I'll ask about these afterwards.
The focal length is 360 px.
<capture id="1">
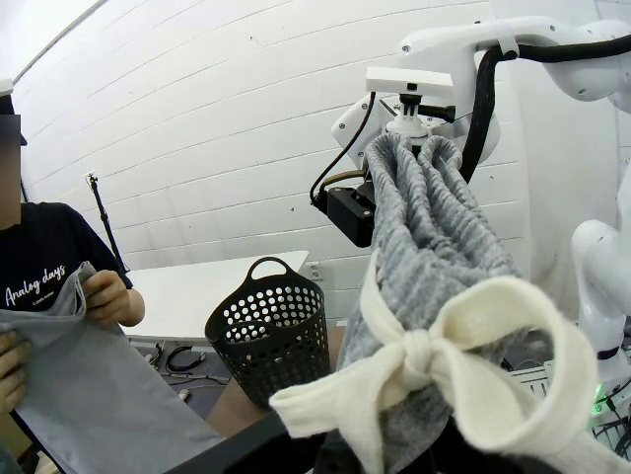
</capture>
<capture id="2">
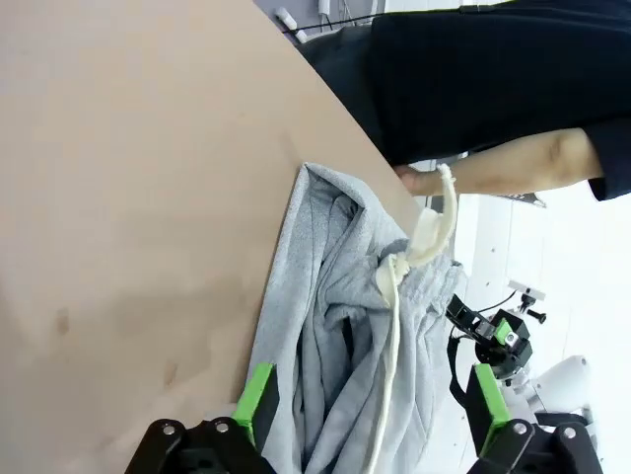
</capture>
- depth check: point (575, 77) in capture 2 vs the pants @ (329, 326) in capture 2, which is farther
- Point (575, 77) in capture 2.
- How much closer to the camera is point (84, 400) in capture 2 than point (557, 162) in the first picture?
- 132 cm.
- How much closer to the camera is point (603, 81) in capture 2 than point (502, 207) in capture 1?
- 127 cm.
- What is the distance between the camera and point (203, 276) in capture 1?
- Approximately 146 cm.
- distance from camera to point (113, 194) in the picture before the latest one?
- Approximately 219 cm.
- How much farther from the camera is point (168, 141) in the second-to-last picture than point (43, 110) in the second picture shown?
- 186 cm.
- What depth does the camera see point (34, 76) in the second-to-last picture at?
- Approximately 197 cm.
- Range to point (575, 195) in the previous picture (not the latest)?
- Approximately 145 cm.
